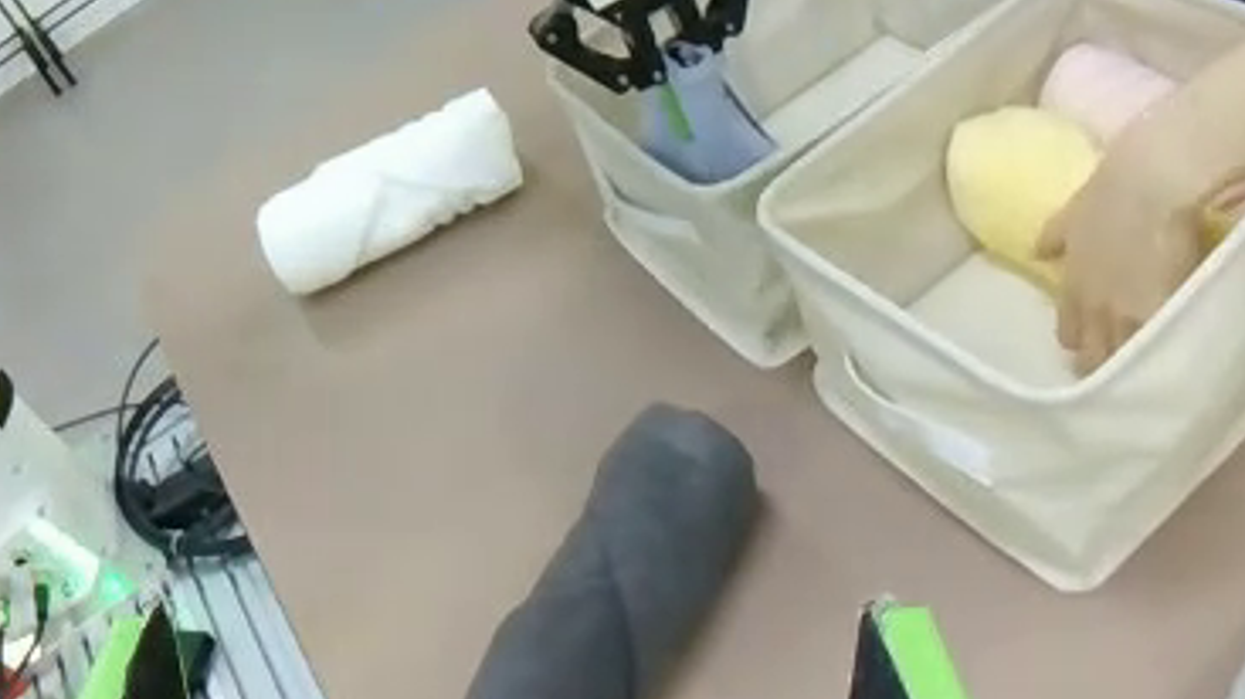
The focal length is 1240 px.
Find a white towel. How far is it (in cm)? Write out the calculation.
Position in the image: (395, 188)
Opposite edges: (264, 256), (510, 133)
Size in pixels = sqrt((510 - 264)^2 + (256 - 133)^2) = 275 px
Actual size: about 21.1 cm
Distance from the camera = focal length * actual size / size in pixels = 1240 * 21.1 / 275 = 95.1 cm
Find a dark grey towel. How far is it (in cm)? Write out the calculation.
Position in the image: (612, 598)
Opposite edges: (547, 564), (686, 650)
Size in pixels = sqrt((686 - 547)^2 + (650 - 564)^2) = 163 px
Actual size: about 8.1 cm
Distance from the camera = focal length * actual size / size in pixels = 1240 * 8.1 / 163 = 61.6 cm
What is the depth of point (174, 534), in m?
1.04
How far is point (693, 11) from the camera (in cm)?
62.3
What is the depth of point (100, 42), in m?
4.14
